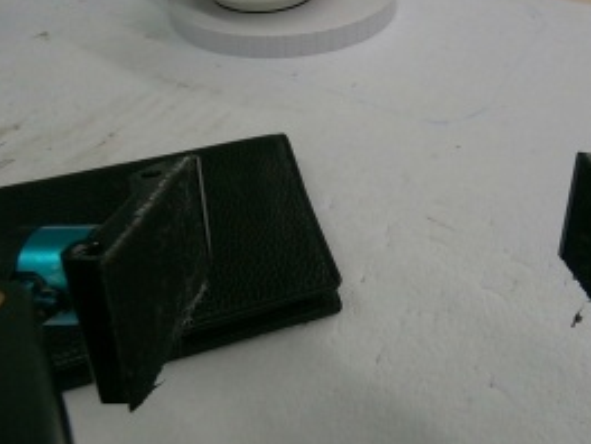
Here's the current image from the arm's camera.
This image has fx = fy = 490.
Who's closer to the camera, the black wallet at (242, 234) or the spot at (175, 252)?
spot at (175, 252)

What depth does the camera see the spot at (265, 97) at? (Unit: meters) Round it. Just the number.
0.28

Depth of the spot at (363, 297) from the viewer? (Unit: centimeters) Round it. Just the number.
18

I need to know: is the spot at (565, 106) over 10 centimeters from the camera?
yes

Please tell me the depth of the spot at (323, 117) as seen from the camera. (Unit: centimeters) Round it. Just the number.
26

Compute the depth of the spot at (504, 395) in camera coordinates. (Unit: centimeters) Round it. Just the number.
15

